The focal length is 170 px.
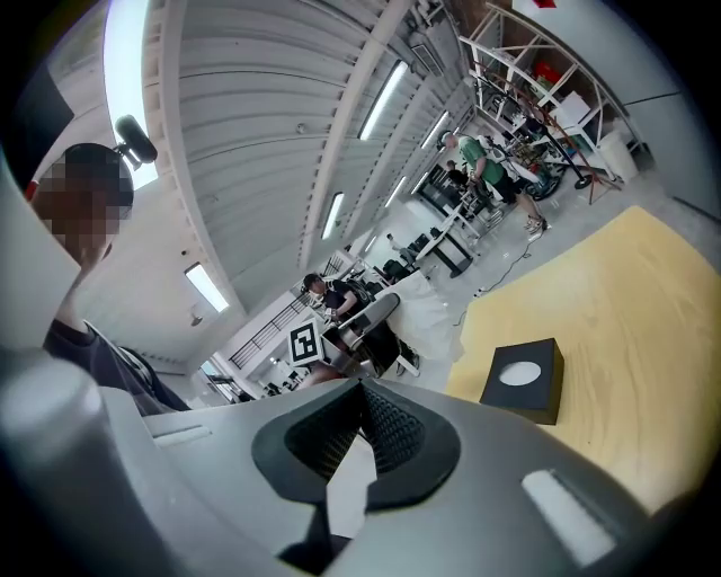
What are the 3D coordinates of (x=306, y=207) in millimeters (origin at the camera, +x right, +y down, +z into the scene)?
(-972, -1509, 2851)

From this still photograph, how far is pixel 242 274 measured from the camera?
2633 millimetres

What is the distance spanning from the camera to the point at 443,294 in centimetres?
282.1

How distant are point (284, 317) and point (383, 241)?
3.535 metres

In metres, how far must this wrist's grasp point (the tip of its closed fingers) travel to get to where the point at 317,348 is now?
0.146

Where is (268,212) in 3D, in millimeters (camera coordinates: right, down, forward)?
(-1336, -1144, 2186)

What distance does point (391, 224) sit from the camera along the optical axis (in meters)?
4.525

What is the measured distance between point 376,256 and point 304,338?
175.43 inches

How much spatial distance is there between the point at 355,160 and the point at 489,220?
10.240 feet

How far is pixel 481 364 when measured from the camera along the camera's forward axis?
0.354 m

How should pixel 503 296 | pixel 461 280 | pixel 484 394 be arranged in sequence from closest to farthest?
pixel 484 394
pixel 503 296
pixel 461 280

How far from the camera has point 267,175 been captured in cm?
169.2

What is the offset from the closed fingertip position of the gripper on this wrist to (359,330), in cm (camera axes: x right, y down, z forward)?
(0.6, 0.6, 14.1)

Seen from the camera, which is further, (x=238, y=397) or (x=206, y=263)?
(x=238, y=397)

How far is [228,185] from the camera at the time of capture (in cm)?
136.3

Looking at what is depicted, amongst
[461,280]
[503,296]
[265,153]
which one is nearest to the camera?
[503,296]

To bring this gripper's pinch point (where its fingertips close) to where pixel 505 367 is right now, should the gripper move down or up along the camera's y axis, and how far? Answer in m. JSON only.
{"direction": "down", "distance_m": 0.077}

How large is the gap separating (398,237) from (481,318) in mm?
4336

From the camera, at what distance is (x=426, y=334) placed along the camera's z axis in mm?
239

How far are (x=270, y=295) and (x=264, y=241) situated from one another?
1.718 m

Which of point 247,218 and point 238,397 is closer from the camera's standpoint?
point 247,218

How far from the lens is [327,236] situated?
11.949 feet

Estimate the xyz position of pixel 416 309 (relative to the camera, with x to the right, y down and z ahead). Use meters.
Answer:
(0.083, 0.028, 0.247)

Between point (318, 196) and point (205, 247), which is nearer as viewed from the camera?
point (205, 247)

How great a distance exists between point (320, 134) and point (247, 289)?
9.701 ft

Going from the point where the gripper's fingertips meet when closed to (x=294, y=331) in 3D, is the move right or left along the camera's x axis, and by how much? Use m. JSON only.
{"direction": "left", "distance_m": 0.101}

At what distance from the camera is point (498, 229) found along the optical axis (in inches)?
98.40
